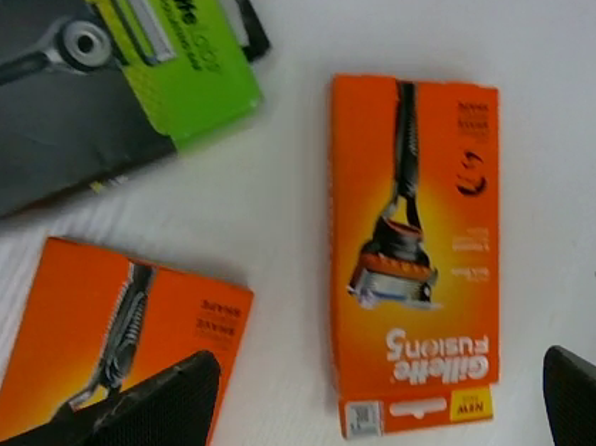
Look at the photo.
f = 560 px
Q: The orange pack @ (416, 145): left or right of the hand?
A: Right
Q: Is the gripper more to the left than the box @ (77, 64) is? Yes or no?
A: No
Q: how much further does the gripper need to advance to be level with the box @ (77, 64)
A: About 13.6 cm
